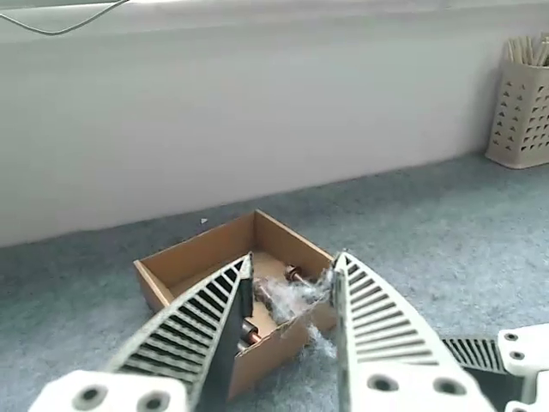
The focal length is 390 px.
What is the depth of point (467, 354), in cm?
17.4
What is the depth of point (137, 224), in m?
0.534
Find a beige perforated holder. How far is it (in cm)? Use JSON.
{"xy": [521, 112], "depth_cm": 59.1}
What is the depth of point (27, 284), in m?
0.436
